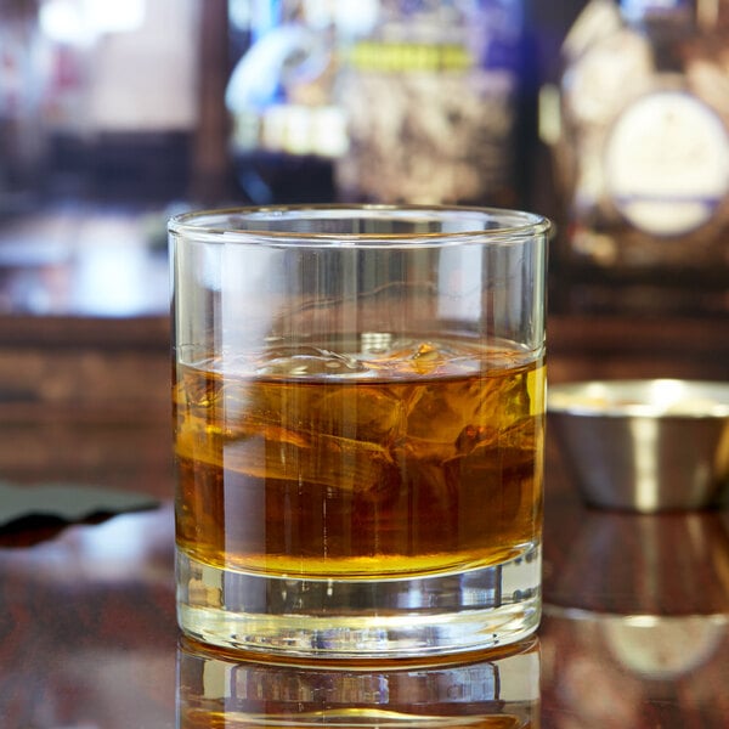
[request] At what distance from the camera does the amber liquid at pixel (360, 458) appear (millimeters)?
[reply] It's 471 millimeters away.
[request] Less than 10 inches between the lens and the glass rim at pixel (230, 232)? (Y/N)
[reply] N.
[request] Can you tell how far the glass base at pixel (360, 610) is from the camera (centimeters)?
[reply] I'd say 46.6 centimeters.
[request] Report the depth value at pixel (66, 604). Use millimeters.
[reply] 527 millimeters from the camera.
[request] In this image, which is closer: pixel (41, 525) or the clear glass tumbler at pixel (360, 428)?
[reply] The clear glass tumbler at pixel (360, 428) is the nearer one.
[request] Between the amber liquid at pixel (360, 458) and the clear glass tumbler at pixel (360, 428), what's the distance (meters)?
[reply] Close to 0.006 meters.
